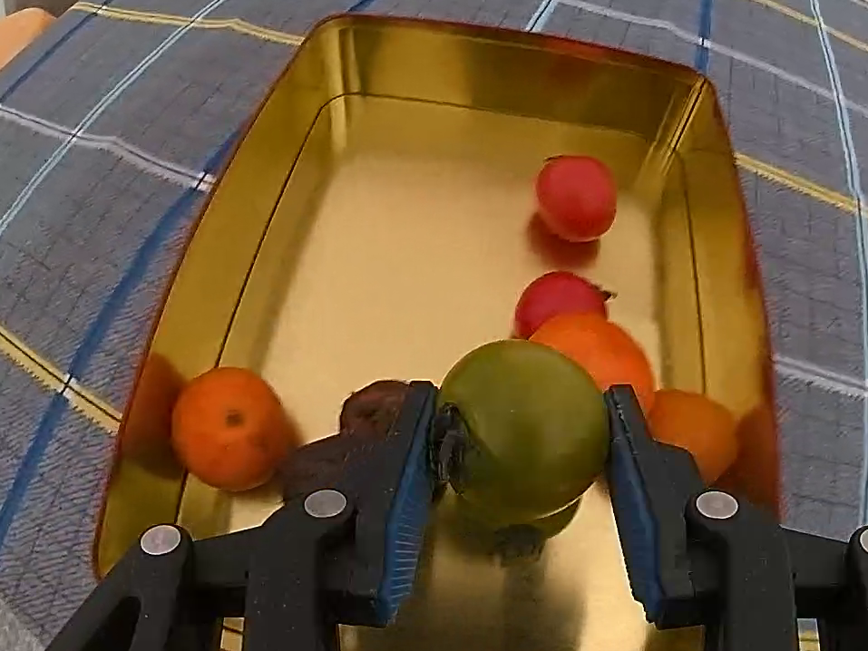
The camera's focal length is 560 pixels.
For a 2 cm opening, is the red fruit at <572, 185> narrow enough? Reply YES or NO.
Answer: NO
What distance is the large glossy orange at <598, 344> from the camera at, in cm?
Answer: 15 cm
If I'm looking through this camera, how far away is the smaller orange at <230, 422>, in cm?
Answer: 14 cm
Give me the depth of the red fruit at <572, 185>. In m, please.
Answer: 0.21 m
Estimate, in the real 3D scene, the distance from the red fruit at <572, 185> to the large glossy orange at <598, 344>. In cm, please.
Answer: 8 cm
